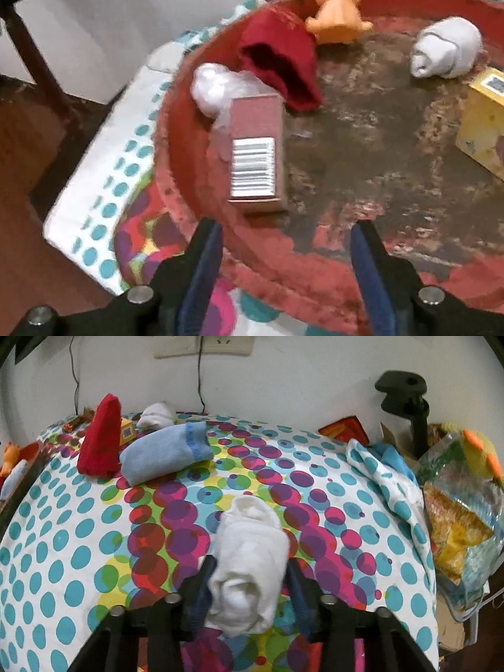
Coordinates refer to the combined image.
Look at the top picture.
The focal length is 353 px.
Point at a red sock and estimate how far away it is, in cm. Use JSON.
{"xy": [281, 58], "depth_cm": 23.9}
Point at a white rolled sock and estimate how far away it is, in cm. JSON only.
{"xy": [444, 47], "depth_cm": 24.5}
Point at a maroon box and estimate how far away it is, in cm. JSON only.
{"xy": [255, 154], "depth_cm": 18.8}
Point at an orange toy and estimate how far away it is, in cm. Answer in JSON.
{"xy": [337, 7], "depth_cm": 28.2}
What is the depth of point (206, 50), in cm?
28.2
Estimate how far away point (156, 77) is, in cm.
61.5
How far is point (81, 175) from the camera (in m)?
0.463
